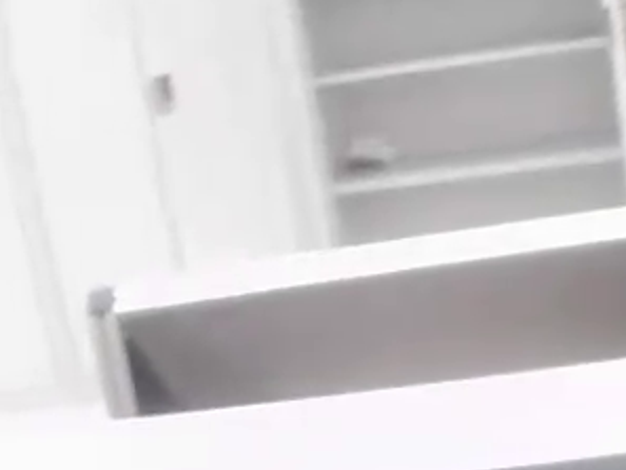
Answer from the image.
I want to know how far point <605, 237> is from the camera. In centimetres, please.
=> roughly 144.4 centimetres
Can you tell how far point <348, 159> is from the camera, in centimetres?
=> roughly 385.8 centimetres
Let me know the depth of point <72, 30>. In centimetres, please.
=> roughly 362.9 centimetres
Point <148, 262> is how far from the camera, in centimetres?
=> roughly 375.5 centimetres
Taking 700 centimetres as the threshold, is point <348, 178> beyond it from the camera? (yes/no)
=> no
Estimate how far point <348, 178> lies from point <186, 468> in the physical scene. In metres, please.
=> roughly 2.785 metres
